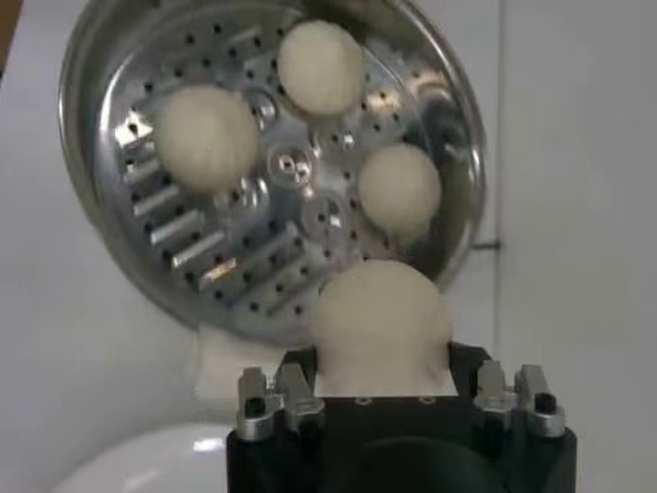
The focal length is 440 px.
### From this vantage point, how far off is the surface at <578, 434>?
0.445 m.

### From this vantage point, how far off is the surface at <10, 245>?
0.437 m.

### From this vantage point, how far off is the surface at <118, 393>?
0.440 m.

### From this vantage point, how far off is the surface at <323, 283>?
0.370 m.

### From this vantage point, how far off is the surface at <86, 332>?
0.442 m.

### From this vantage point, how far off is the surface at <205, 252>?
0.344 m.

### Depth of the surface at <262, 264> from the viewer?
0.357 m.

### Distance, the surface at <205, 252> to the surface at <118, 393>?
0.200 m.

